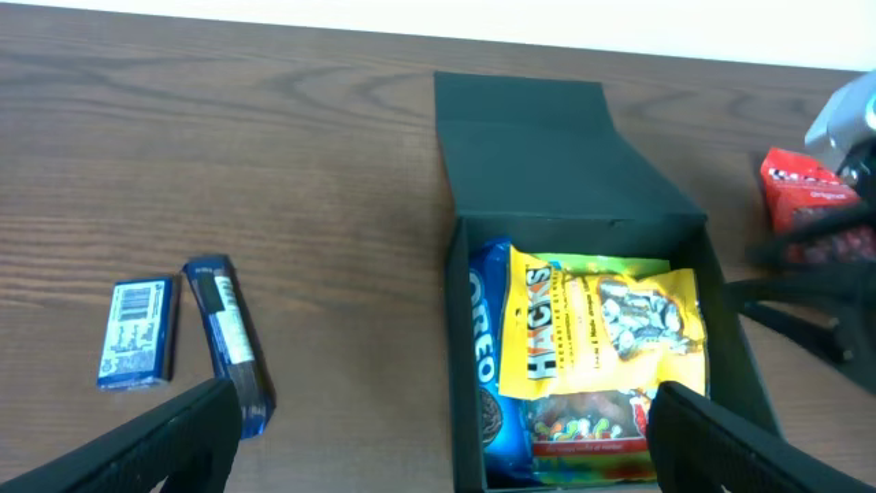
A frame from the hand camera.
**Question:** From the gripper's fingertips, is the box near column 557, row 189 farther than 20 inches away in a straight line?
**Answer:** Nope.

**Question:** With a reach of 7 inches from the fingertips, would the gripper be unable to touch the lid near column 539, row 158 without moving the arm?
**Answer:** Yep.

